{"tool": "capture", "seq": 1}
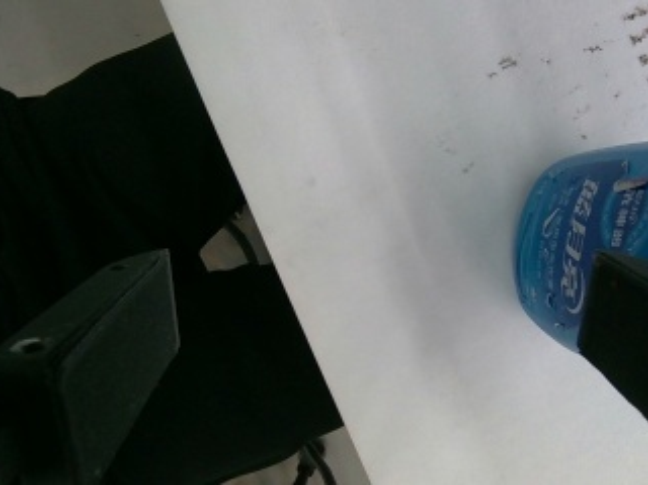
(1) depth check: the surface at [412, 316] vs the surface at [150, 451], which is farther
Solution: The surface at [150, 451]
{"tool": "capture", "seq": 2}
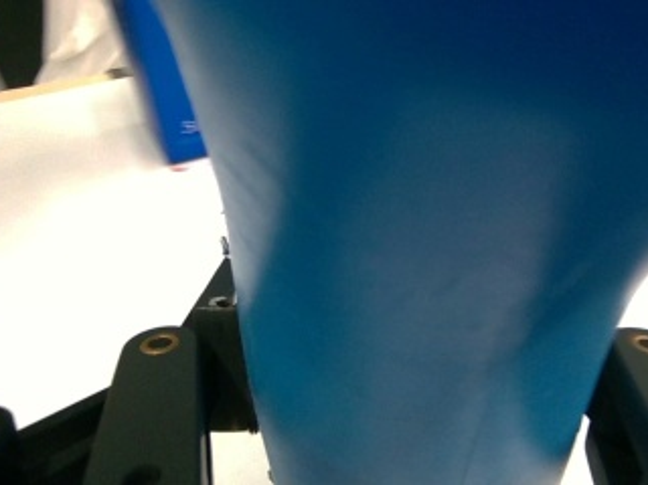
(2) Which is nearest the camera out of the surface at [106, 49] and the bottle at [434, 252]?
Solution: The bottle at [434, 252]
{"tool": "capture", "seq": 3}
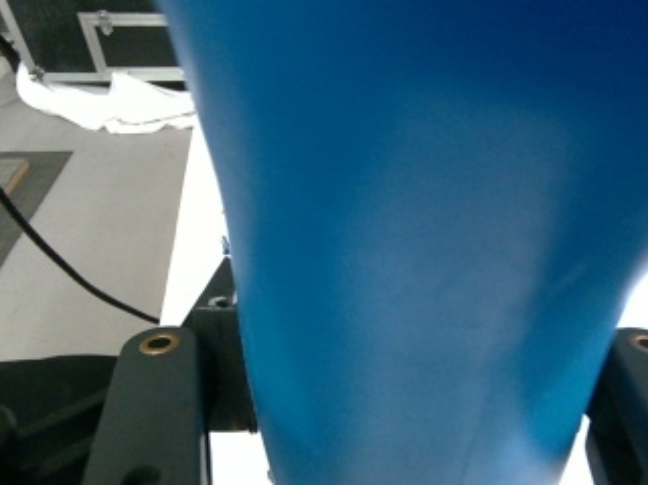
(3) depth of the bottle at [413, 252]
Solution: 4.5 cm
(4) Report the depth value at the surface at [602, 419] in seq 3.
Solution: 7.0 cm
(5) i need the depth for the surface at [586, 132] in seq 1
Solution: 22.8 cm
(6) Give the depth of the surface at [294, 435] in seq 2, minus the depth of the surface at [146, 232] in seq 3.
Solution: -123.6 cm
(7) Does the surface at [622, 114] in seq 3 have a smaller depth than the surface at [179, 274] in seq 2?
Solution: Yes
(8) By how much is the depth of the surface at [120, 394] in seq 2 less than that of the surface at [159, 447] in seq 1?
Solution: 31.0 cm
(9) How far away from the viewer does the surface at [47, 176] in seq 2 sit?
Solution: 35.3 cm
